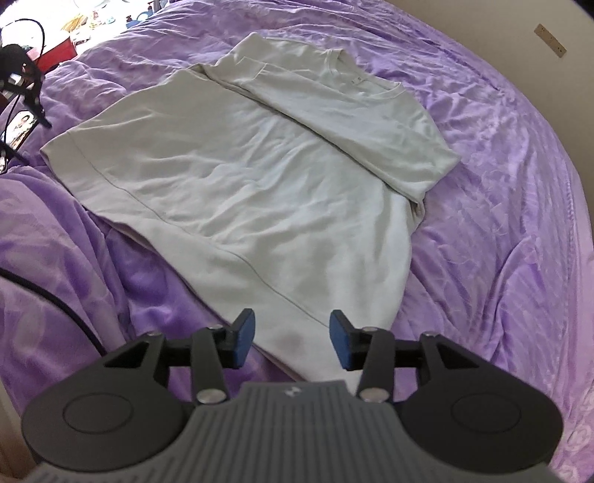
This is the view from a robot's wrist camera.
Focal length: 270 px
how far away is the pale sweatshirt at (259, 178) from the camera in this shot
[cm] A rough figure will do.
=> 35 centimetres
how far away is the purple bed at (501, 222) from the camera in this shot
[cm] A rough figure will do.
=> 44 centimetres
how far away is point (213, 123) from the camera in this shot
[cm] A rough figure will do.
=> 39 centimetres
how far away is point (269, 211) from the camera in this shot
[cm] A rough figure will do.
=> 30 centimetres
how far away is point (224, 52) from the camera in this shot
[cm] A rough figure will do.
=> 49 centimetres
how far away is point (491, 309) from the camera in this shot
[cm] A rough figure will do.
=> 37 centimetres
